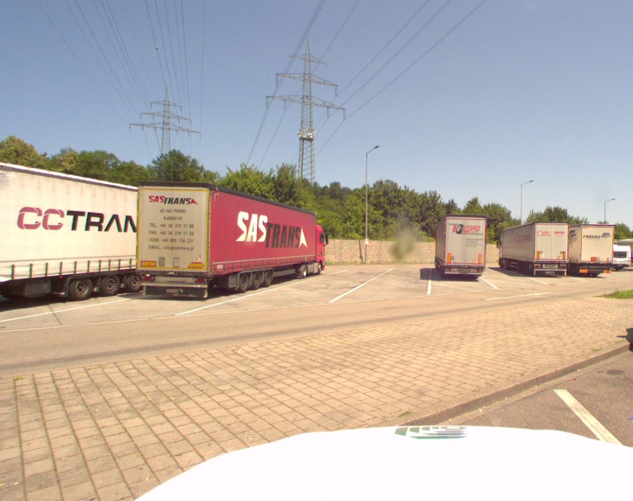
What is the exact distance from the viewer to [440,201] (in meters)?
61.4

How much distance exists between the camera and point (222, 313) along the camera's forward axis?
13.8m

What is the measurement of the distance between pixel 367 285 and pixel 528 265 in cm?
1618

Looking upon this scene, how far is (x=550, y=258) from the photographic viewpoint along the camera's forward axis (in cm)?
2868

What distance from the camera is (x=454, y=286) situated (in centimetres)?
2184

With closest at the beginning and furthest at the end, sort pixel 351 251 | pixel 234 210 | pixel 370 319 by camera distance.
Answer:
pixel 370 319
pixel 234 210
pixel 351 251

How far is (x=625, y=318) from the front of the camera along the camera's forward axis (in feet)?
28.5

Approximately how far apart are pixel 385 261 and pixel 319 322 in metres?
40.5

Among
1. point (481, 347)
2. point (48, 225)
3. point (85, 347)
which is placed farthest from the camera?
point (48, 225)

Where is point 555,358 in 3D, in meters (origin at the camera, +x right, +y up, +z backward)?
(3.35, -1.51, -5.59)

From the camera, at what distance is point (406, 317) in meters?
10.8

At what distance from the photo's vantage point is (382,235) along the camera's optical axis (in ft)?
180

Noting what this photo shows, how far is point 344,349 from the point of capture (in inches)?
270

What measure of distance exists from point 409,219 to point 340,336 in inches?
1980

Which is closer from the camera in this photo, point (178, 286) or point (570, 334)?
point (570, 334)

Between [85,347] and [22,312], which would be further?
[22,312]

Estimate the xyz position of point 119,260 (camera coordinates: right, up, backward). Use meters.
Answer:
(-6.90, -0.40, -18.58)

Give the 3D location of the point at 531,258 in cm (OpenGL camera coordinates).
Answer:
(1589, -52, -2999)

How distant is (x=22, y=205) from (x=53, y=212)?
1.02 metres

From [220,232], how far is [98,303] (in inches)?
169

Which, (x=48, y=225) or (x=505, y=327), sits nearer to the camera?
(x=505, y=327)

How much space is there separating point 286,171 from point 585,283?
32816 millimetres

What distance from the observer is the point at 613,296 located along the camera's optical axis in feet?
43.0
